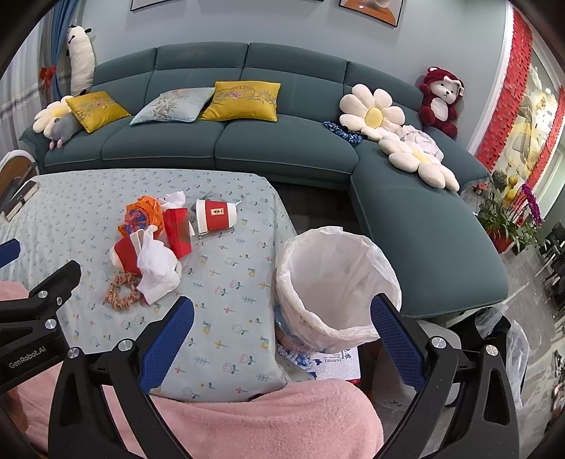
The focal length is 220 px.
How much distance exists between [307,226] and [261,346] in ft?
2.954

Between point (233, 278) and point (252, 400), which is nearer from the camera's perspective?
point (252, 400)

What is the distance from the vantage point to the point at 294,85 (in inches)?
47.88

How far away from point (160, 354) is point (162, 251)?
0.310 m

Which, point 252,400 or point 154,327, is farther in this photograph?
point 252,400

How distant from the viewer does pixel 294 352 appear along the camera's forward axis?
51.5cm

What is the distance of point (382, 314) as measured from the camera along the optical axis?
0.099 m

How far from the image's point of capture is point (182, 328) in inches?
3.81

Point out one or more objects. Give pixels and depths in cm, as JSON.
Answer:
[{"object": "lined trash bin", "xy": [335, 282], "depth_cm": 57.0}]

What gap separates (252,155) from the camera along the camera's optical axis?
953 mm

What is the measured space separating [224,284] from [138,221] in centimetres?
22.9

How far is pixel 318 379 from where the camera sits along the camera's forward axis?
0.485m

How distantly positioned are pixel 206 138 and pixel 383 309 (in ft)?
3.490

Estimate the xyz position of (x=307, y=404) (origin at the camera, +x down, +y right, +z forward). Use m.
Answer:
(0.207, 0.030, 0.214)

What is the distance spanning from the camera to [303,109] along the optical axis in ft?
4.145

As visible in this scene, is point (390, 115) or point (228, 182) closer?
point (228, 182)

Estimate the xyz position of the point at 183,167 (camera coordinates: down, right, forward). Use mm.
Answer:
(-348, -500, 975)

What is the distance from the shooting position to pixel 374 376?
592 millimetres
